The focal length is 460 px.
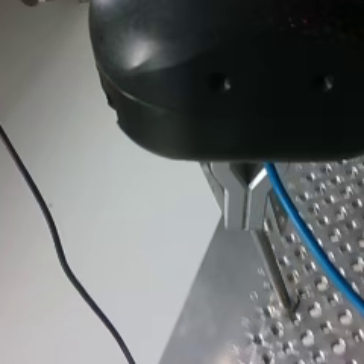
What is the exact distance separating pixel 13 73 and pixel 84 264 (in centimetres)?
112.7

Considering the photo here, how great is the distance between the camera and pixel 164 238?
120.7cm

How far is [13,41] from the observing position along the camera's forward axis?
221.2 centimetres

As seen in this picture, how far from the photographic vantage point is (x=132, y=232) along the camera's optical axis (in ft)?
4.131

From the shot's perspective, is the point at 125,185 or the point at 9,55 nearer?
the point at 125,185

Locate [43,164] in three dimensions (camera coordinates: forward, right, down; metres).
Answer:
(1.585, -0.464, -0.058)

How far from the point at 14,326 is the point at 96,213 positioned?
1.205ft

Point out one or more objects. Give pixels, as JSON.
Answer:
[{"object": "blue cable", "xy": [328, 269]}]

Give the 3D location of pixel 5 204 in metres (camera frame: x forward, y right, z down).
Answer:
(1.536, -0.570, 0.072)

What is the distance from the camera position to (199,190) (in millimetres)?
1267

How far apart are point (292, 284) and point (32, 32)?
2178 mm

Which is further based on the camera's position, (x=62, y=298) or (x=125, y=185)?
(x=125, y=185)

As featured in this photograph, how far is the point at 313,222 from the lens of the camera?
1.119ft

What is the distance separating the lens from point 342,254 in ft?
1.041

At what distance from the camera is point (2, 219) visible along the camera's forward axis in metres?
1.497

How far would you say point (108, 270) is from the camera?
3.990 feet

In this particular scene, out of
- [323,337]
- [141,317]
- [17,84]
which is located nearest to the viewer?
[323,337]

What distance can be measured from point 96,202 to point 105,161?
158 mm
